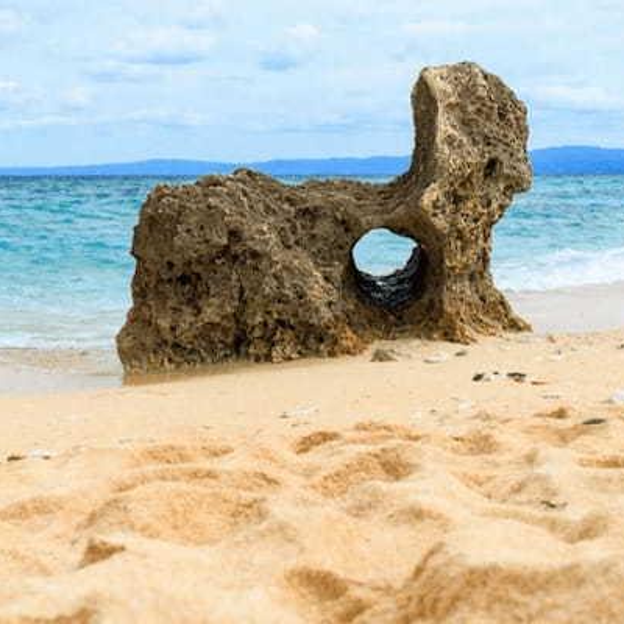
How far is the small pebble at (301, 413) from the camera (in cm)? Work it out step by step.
Edges: (280, 417), (318, 409)
True size: about 19.0 cm
Apparent size = sqrt((318 - 280)^2 + (417 - 409)^2) = 39 px
Focal length: about 990 px
Distance = focal length * true size / apparent size = 990 * 19.0 / 39 = 482.3 cm
